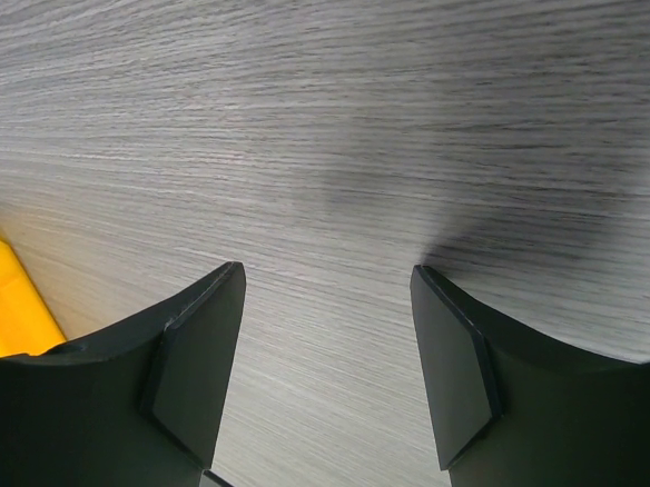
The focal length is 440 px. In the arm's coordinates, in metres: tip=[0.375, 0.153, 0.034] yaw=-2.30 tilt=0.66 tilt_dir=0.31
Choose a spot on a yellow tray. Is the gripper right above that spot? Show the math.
Yellow tray: pixel (13, 319)
Going straight down, the gripper lands at: (354, 245)
Error right in the picture ≈ -0.372 m
Error up in the picture ≈ -0.221 m
Picture right, in the arm's axes = (cos(yaw), sin(yaw)) = (cos(-2.30), sin(-2.30)) = (-0.666, -0.746)
Picture up, in the arm's axes = (-sin(yaw), cos(yaw)) = (0.746, -0.666)
Move = error right × picture right + error up × picture up = -0.372 × (-0.666, -0.746) + (-0.221) × (0.746, -0.666) = (0.083, 0.425) m
Goal = tip + move = (0.375, 0.153) + (0.083, 0.425) = (0.458, 0.578) m
Length of the move = √(0.083² + 0.425²) = 0.433 m
Lined up (within 0.02 m)? 0.433 ≥ 0.02, so no
